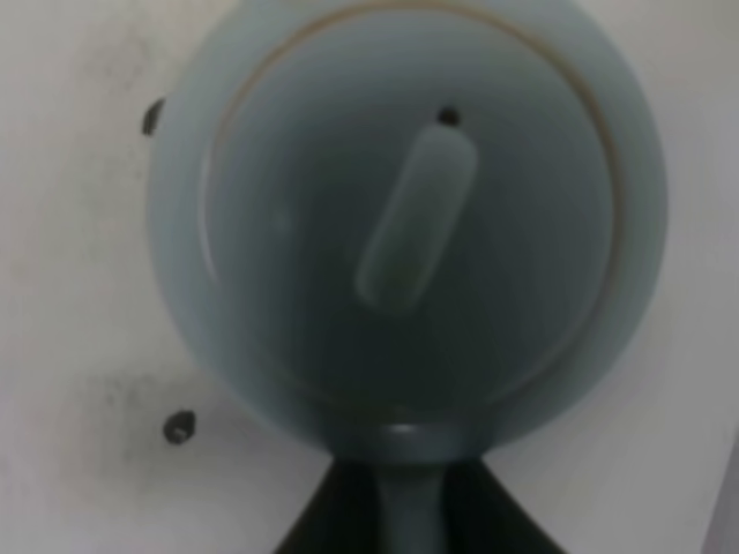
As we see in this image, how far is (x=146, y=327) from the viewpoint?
0.592ft

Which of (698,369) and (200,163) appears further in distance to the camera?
(698,369)

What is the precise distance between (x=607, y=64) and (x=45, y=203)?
0.561ft

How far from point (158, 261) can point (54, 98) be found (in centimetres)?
4.4

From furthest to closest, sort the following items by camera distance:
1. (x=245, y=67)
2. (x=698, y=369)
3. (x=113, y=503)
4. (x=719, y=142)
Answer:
(x=698, y=369), (x=719, y=142), (x=113, y=503), (x=245, y=67)

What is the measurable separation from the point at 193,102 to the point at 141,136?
0.048 feet

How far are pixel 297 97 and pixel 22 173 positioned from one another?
65 mm

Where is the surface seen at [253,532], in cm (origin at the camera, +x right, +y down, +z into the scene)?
(-3.6, 7.8, 21.9)

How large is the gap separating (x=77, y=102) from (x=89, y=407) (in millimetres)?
77

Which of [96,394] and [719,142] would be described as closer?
[96,394]

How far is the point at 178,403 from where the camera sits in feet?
0.630

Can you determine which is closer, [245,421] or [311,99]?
[311,99]

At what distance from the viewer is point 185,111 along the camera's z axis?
167mm

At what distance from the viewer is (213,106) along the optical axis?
0.552 feet

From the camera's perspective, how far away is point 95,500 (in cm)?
19.0

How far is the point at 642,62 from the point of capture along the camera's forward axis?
0.766ft

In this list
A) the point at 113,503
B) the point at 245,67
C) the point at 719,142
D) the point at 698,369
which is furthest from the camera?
the point at 698,369

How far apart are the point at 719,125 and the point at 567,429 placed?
128mm

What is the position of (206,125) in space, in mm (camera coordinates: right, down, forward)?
(-39, -38, 169)

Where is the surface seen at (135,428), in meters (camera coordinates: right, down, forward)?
(-0.062, 0.039, 0.188)

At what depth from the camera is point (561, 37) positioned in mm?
208

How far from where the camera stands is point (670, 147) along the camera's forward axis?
25.2 centimetres

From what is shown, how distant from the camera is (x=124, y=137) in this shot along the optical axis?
163mm
